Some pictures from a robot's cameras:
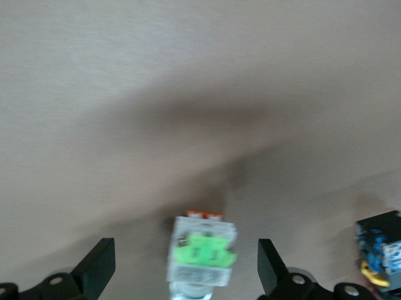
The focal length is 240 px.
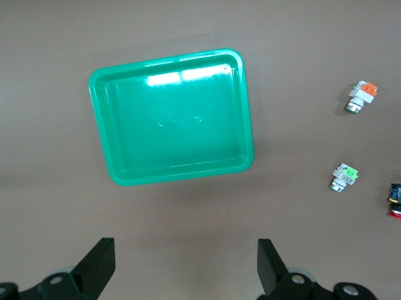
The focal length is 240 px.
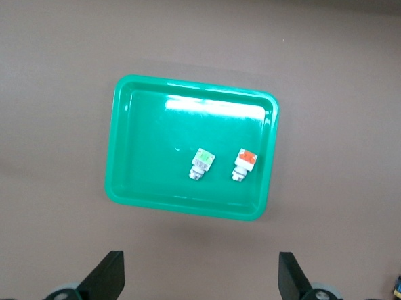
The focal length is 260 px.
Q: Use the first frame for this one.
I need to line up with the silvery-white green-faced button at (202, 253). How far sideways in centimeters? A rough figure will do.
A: right: 1 centimetre
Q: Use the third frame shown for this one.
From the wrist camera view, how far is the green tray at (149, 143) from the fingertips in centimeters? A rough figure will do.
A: 43 centimetres
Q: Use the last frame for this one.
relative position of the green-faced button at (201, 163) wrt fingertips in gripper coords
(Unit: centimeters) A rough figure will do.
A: left: 3 centimetres, up: 2 centimetres, forward: 37 centimetres
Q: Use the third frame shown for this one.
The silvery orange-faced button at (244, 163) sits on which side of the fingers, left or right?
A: right
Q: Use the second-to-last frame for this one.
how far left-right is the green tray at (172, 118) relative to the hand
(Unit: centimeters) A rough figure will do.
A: left: 6 centimetres
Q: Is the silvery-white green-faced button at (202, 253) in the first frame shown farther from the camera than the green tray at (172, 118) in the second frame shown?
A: no
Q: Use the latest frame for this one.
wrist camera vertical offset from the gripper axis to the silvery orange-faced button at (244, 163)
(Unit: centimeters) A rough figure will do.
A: up: 2 centimetres
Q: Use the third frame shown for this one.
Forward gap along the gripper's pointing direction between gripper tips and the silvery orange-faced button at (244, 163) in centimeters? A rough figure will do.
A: 37 centimetres
